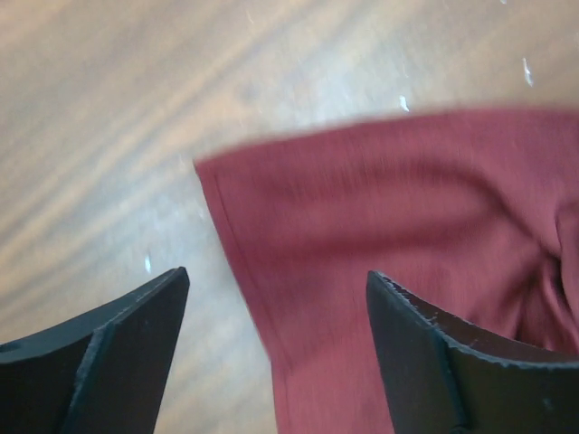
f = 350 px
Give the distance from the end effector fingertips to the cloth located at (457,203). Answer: 14.7 centimeters away.
